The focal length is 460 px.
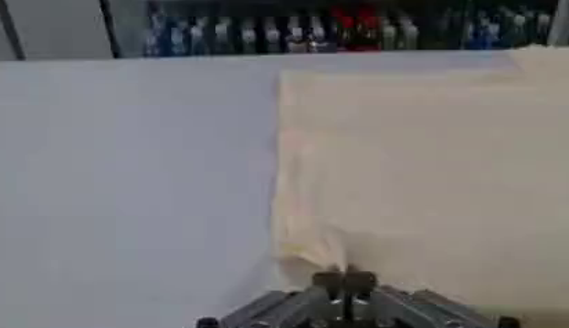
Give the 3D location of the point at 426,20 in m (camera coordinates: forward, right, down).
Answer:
(1.403, 0.445, -0.451)

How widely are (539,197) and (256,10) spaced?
134.7 cm

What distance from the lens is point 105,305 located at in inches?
11.89

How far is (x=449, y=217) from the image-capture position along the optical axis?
0.34 meters

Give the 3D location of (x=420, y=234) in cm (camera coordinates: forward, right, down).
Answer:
(32.8, 10.0, 5.2)

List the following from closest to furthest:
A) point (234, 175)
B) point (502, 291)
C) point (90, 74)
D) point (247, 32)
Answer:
point (502, 291)
point (234, 175)
point (90, 74)
point (247, 32)

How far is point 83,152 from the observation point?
1.499 ft

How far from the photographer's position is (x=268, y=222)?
1.189 feet

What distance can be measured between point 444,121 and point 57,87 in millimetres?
466

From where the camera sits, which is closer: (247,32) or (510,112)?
(510,112)

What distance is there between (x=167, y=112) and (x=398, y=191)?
28.0cm

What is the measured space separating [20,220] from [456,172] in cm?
36.4

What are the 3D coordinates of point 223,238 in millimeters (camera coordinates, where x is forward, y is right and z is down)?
(348, -46, 56)

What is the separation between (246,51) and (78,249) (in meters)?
1.15

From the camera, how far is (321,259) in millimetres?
308

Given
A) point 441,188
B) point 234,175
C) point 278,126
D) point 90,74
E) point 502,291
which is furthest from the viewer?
point 90,74

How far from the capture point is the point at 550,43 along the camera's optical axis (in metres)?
1.24

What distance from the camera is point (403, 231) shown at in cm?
33.0

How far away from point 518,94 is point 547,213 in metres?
0.23

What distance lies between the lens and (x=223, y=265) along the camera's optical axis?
327 mm

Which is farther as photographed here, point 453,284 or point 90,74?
point 90,74

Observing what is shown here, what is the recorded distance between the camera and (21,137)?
48.6cm

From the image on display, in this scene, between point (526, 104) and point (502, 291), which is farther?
point (526, 104)
